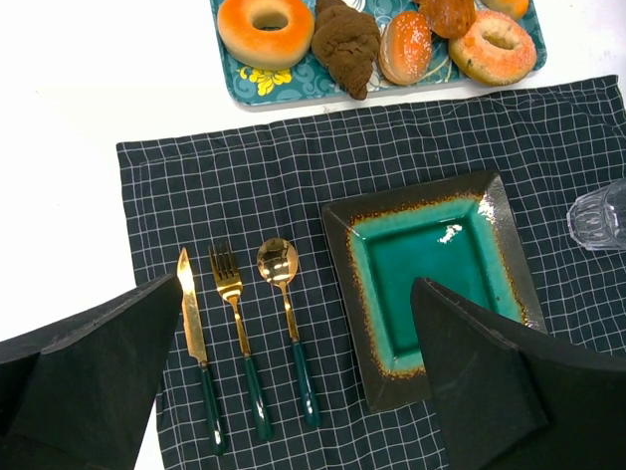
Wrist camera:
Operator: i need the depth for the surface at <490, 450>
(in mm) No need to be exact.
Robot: roughly 88 millimetres
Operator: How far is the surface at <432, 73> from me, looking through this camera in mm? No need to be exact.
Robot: roughly 445 millimetres
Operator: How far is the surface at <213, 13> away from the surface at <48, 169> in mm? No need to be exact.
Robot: roughly 235 millimetres
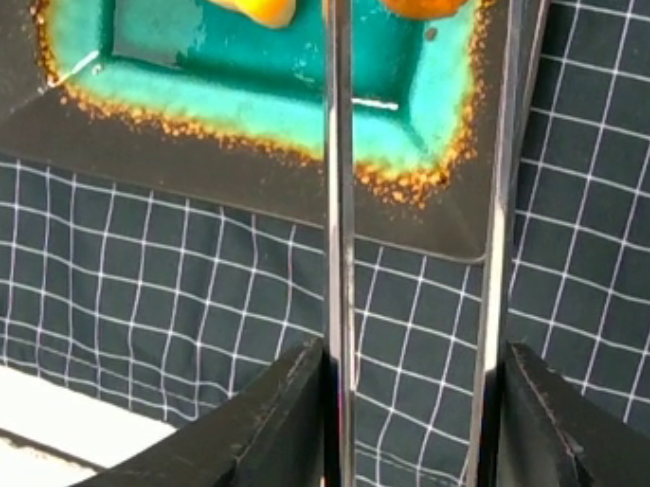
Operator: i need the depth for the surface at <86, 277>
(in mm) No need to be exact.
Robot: roughly 319 millimetres
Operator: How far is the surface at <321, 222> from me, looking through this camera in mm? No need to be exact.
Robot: roughly 254 millimetres
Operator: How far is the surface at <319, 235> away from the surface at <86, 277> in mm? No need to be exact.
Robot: roughly 108 millimetres
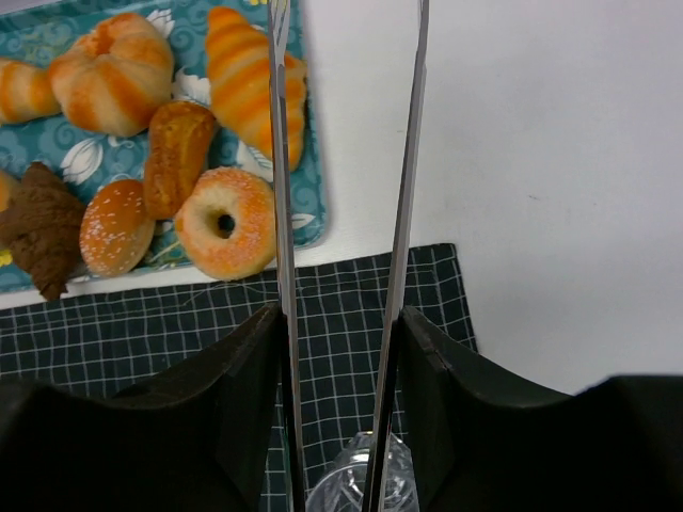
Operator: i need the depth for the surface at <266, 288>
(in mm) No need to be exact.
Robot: roughly 356 millimetres
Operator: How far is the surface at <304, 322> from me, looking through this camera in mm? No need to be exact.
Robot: roughly 349 millimetres
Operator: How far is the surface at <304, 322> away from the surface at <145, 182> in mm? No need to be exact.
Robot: roughly 168 millimetres
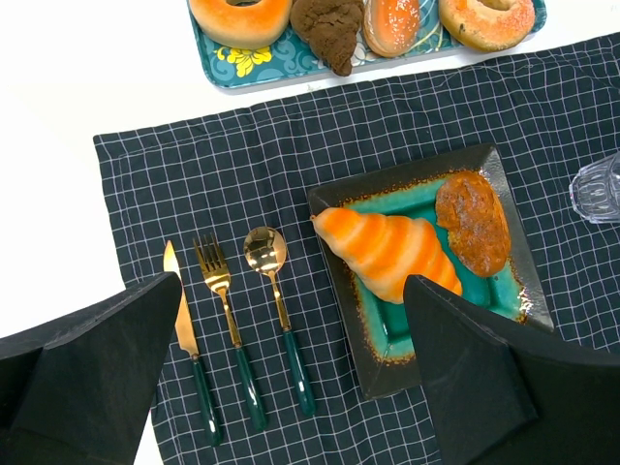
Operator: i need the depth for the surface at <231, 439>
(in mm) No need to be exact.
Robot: roughly 352 millimetres
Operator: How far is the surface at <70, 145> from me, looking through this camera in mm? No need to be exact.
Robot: roughly 360 millimetres
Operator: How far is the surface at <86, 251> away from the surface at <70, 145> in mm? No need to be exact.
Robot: roughly 103 millimetres
